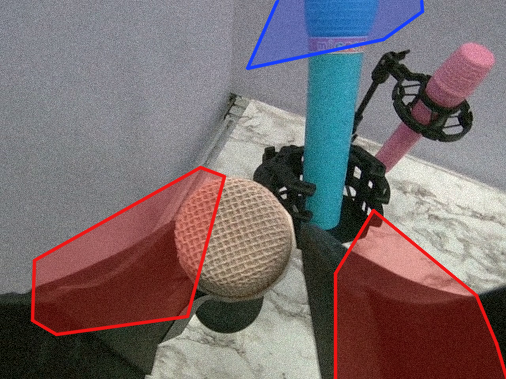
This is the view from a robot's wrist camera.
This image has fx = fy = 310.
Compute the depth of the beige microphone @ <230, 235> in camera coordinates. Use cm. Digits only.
13.1
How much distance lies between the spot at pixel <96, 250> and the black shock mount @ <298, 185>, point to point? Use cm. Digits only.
31.2
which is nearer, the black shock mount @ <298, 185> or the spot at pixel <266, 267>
spot at pixel <266, 267>
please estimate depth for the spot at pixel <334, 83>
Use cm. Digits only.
19.4
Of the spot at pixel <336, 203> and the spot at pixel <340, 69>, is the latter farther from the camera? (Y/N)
N
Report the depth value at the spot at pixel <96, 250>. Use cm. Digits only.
40.0
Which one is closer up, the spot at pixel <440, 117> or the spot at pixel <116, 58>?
spot at pixel <116, 58>
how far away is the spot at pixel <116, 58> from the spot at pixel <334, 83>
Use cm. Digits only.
22.8
